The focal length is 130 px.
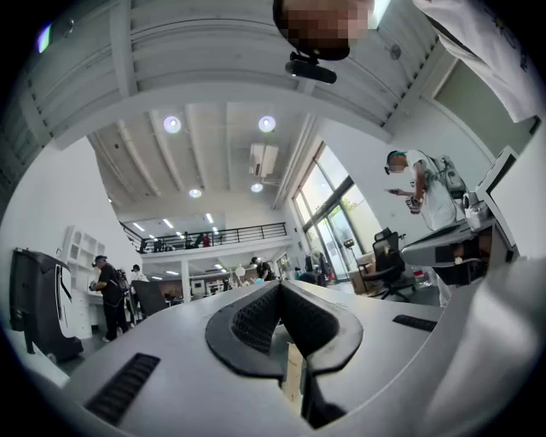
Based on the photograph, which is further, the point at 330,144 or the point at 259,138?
the point at 259,138

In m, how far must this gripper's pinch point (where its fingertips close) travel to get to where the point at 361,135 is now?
3.370

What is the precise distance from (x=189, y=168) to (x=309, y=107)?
5.410 m

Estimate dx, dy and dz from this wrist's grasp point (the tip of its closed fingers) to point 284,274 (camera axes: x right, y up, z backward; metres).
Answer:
(0.484, -2.903, -6.335)

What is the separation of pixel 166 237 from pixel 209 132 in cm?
491.8

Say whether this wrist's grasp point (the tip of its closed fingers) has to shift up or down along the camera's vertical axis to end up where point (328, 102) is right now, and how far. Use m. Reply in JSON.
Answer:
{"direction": "up", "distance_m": 1.364}

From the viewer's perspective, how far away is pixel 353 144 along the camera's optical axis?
8.060 ft

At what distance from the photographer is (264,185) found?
6.525 meters

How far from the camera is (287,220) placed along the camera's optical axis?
6363 mm

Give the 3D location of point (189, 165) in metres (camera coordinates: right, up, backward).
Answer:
(-3.538, 2.210, -4.555)

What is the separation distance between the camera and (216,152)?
4.422 metres

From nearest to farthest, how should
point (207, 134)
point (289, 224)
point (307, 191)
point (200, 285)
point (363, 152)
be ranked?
point (363, 152)
point (200, 285)
point (207, 134)
point (307, 191)
point (289, 224)

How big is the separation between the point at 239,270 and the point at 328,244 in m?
3.565

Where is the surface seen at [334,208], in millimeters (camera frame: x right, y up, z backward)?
(1887, 305, -3855)

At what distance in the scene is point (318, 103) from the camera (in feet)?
3.633

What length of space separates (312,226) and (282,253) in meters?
2.547

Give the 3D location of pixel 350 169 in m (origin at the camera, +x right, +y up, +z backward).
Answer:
(1.783, 1.165, -2.706)

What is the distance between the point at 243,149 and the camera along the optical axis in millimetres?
4537

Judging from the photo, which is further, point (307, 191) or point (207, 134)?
point (307, 191)

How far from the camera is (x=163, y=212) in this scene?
15.816 ft

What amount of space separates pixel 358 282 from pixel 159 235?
312.30 inches

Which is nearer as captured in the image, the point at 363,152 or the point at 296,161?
the point at 363,152

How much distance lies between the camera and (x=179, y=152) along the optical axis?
3.945 metres

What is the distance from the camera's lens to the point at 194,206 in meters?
5.427

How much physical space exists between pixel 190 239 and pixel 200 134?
173.18 inches

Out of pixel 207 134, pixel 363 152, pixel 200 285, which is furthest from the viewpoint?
pixel 207 134

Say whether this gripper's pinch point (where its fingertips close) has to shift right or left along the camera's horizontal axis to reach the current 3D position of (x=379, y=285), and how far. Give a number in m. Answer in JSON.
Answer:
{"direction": "right", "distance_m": 1.806}
